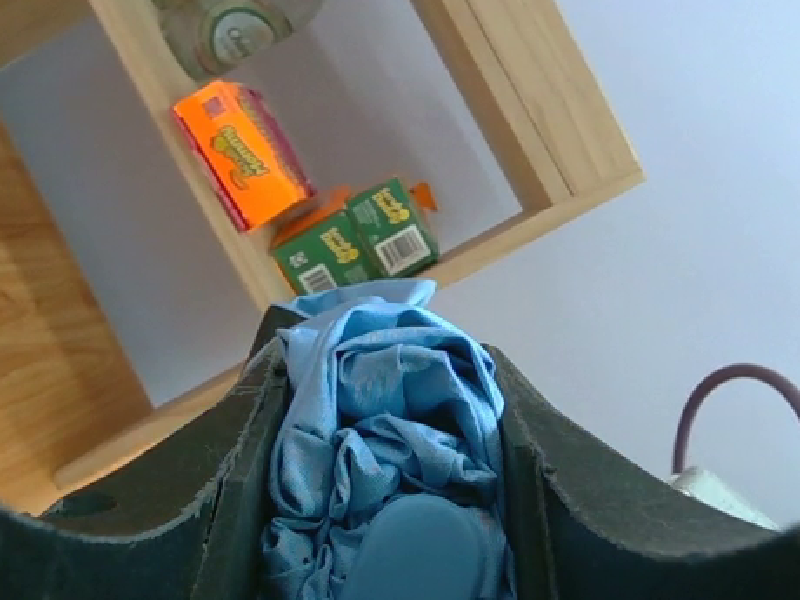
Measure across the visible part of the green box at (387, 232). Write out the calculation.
Actual size ≈ 4.8 cm
Endpoints: (364, 244), (422, 216)
Apparent size = √((422 - 364)² + (244 - 216)²) = 64 px
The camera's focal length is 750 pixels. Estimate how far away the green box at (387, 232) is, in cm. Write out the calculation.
Depth = focal length × actual size / apparent size = 750 × 4.8 / 64 = 56.2 cm
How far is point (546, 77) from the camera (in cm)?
50.3
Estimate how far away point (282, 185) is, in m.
0.54
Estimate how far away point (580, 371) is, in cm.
77.1
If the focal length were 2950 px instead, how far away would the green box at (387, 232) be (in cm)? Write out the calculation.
Depth = focal length × actual size / apparent size = 2950 × 4.8 / 64 = 221.2 cm
